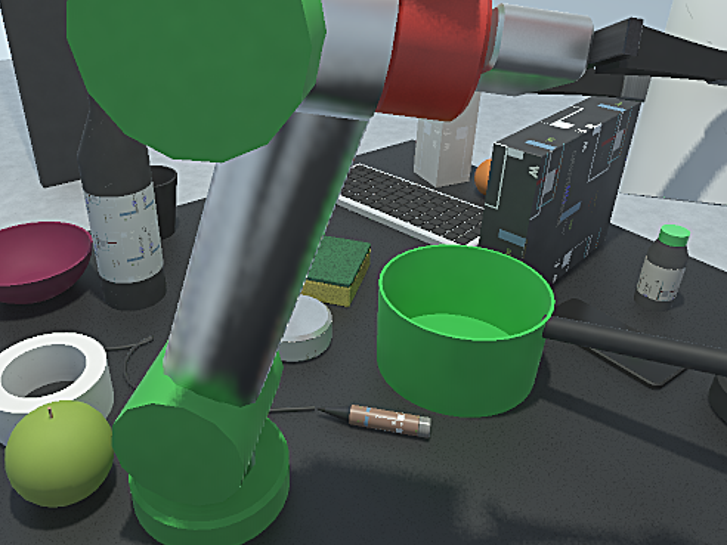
**I'd like the distance from the camera to the bottle seen at x=662, y=269. Reply in plain English.**
The bottle seen at x=662, y=269 has a depth from the camera of 0.771 m.

**How far is the bowl seen at x=27, y=262 from where the picture was taken? Reply in plain English.**
The camera is separated from the bowl seen at x=27, y=262 by 0.806 m.

**Measure the straight-line distance from the marker seen at x=381, y=420 to the spot at pixel x=138, y=423. Reply in plain English.**
The direct distance between the marker seen at x=381, y=420 and the spot at pixel x=138, y=423 works out to 0.239 m.

**Estimate the real-world distance between the bottle seen at x=662, y=269 and the bowl seen at x=27, y=262. Reply in plain English.**
The real-world distance between the bottle seen at x=662, y=269 and the bowl seen at x=27, y=262 is approximately 0.782 m.

**Guess how far the spot at pixel x=291, y=164 is from the lens. Reply in plain English.**
From the viewpoint of this photo, the spot at pixel x=291, y=164 is 0.338 m away.

